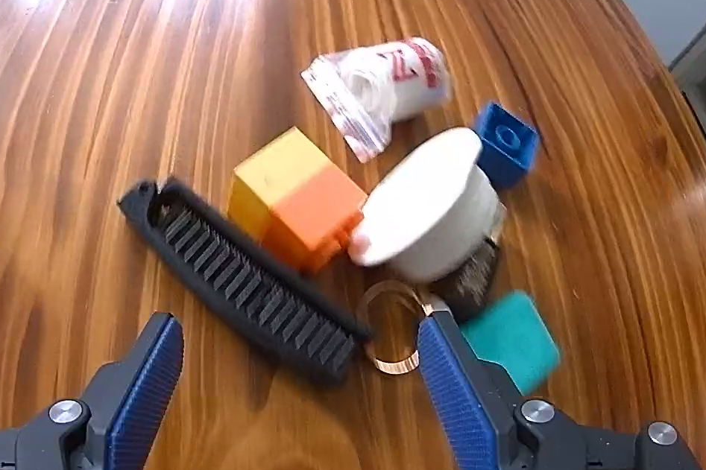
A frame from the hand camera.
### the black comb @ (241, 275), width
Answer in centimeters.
Best guess: 2.8 cm.

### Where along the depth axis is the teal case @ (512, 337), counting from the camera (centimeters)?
16.7 cm or so.

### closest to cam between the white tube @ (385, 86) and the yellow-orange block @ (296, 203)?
The yellow-orange block sits closer.

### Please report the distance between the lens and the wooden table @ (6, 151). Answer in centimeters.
I'd say 17.3 cm.

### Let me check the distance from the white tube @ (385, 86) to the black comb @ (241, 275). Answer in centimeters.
~10.2 cm

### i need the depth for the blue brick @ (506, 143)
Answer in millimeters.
Maybe 219 mm.

